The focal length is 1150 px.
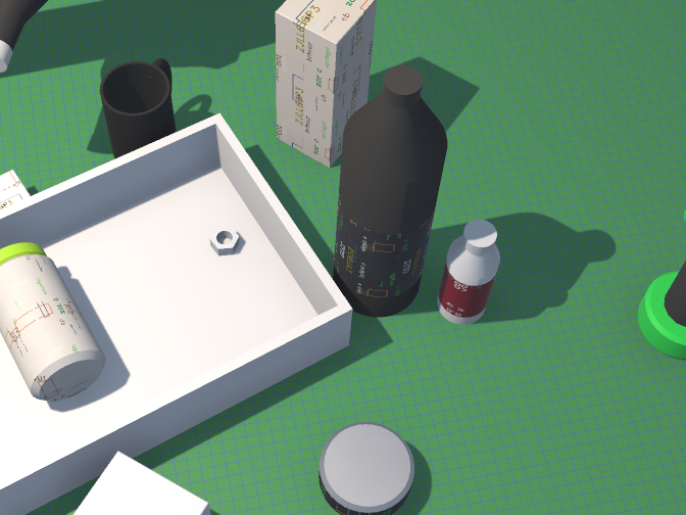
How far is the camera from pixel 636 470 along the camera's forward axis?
1.07 meters

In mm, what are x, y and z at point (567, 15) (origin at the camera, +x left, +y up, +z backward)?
(-263, 283, -1355)

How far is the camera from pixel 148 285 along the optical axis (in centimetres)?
114.3

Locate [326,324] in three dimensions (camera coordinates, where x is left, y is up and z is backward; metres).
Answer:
(0.015, -0.061, -1.052)

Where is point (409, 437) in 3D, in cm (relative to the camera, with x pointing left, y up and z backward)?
(-6.2, -16.8, -107.5)

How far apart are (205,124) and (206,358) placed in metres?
0.24

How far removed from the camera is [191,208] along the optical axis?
1.19 m

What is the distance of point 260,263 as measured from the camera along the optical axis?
1.16m

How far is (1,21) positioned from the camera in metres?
1.04

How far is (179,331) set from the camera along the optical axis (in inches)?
44.01

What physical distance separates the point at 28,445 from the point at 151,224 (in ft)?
0.85

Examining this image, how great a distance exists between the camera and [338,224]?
41.53 inches

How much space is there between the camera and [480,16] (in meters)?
1.35

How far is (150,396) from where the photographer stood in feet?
3.55

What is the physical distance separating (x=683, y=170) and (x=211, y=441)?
23.03 inches

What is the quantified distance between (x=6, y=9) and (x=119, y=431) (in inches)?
15.70

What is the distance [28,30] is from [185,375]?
47.9 cm
